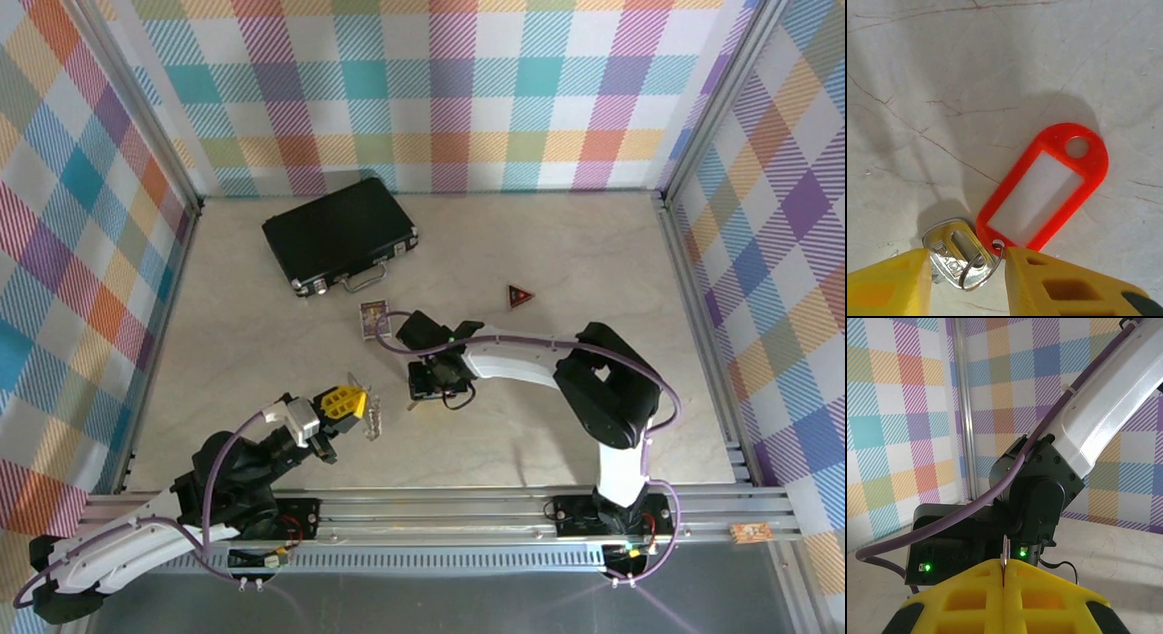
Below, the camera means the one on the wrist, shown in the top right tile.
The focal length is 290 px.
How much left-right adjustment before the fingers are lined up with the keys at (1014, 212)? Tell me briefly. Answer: I'd say 15 mm to the right.
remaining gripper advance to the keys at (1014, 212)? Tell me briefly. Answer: The keys at (1014, 212) are 6 mm ahead.
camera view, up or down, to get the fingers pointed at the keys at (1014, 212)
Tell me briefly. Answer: Up, in the camera frame.
